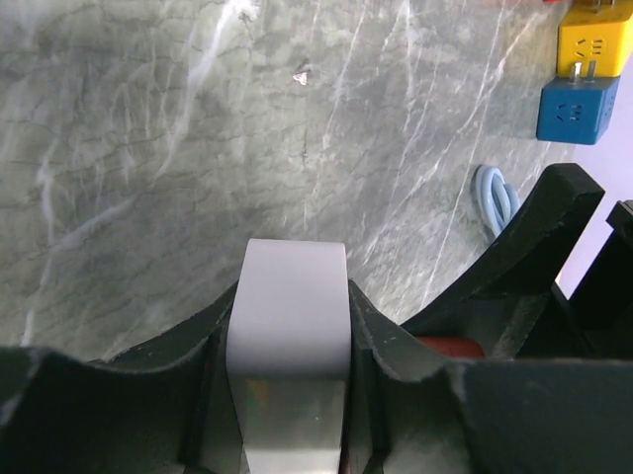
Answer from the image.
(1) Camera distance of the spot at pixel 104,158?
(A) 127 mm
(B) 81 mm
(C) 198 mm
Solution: A
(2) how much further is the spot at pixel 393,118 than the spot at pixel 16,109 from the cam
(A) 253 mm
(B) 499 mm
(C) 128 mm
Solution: C
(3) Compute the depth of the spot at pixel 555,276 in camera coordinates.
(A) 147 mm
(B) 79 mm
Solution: A
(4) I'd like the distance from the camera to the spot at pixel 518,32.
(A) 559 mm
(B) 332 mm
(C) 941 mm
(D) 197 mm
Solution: B
